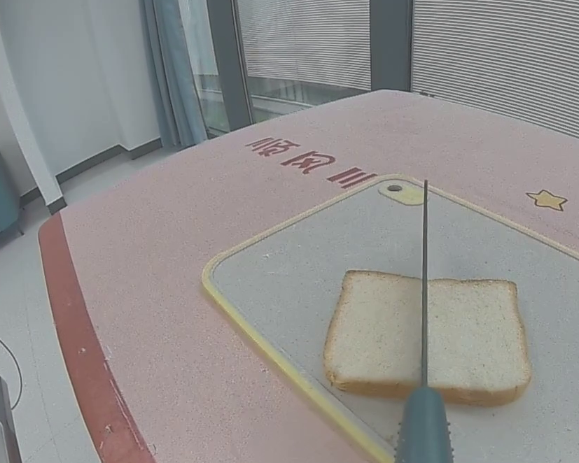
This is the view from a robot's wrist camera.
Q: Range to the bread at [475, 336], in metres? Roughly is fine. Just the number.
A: 0.15
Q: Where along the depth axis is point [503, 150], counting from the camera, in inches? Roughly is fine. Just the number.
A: 15
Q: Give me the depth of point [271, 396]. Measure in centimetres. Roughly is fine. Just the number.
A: 16
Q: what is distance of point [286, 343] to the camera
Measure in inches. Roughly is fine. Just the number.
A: 7
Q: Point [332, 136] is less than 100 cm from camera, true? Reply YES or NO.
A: YES.
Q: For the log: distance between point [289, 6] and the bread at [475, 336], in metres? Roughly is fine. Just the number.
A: 2.19
